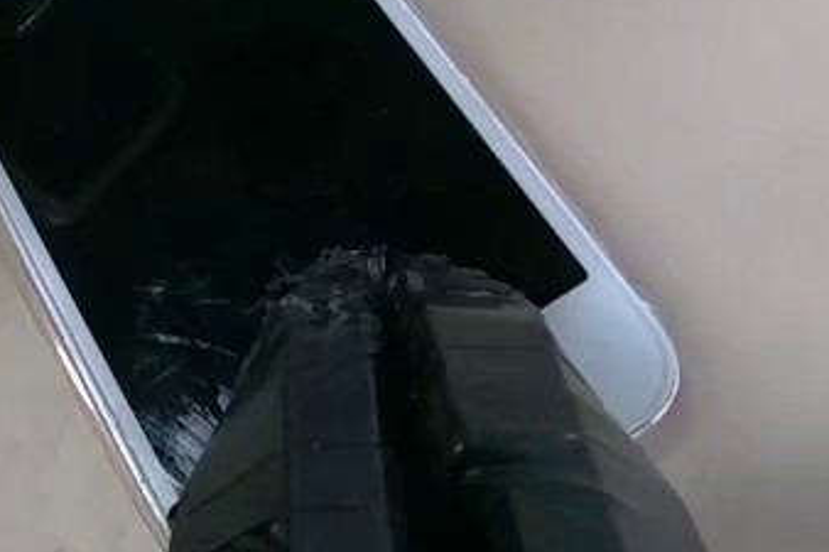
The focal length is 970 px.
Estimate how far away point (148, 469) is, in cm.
11.0
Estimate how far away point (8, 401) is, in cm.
12.1
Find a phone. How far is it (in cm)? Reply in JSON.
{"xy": [194, 96], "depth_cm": 12.3}
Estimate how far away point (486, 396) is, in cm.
6.8
